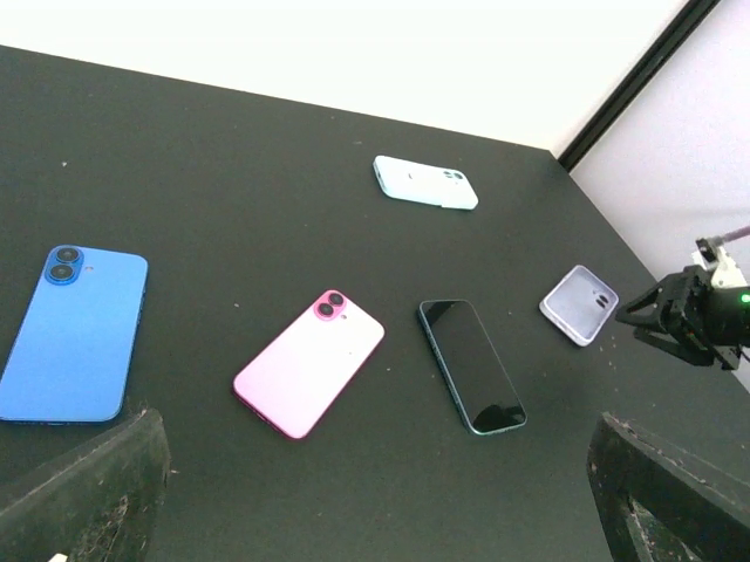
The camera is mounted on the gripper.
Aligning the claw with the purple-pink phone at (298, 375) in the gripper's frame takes 7 cm left and 15 cm down.
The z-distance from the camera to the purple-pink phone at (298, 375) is 37 cm.
